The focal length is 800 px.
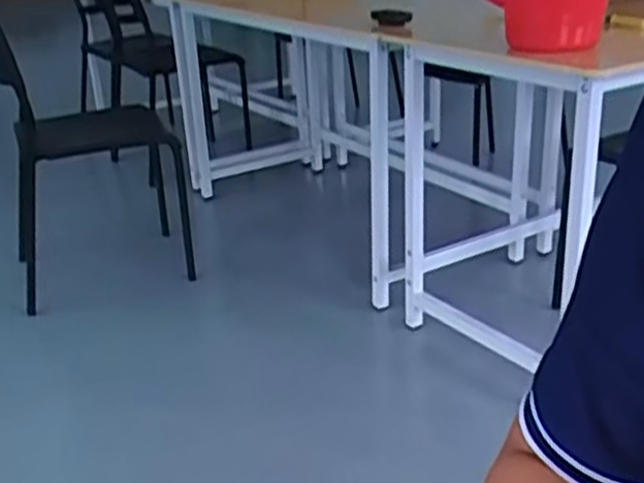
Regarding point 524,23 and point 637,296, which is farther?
point 524,23

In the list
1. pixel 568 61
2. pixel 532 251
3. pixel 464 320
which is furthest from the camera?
pixel 532 251

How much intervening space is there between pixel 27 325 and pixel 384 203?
936 mm

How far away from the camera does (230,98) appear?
280.6 centimetres

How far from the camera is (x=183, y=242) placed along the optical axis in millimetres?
2108

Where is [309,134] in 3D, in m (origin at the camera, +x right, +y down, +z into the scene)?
(-0.043, -0.356, 2.680)

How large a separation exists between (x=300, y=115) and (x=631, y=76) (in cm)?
151.5

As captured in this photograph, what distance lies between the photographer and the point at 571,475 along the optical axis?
13.54 inches

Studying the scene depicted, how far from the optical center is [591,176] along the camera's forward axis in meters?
1.39

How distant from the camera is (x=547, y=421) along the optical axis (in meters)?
0.35

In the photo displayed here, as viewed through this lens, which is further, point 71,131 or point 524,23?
point 71,131

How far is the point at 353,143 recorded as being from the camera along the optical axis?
2723 millimetres

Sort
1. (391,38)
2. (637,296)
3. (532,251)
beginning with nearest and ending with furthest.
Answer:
1. (637,296)
2. (391,38)
3. (532,251)

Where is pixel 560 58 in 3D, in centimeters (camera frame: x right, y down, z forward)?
(40.6, -31.2, 137.0)

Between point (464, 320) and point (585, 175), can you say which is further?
point (464, 320)

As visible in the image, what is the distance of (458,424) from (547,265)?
0.55m

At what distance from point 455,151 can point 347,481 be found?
1.33 metres

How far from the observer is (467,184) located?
2.19 meters

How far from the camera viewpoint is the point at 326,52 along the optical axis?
2.72m

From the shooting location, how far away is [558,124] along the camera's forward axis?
201.7 centimetres

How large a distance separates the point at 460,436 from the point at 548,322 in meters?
0.45

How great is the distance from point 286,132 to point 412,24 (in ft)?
3.33

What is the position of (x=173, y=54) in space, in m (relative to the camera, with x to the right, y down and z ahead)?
(-0.452, -0.571, 2.456)
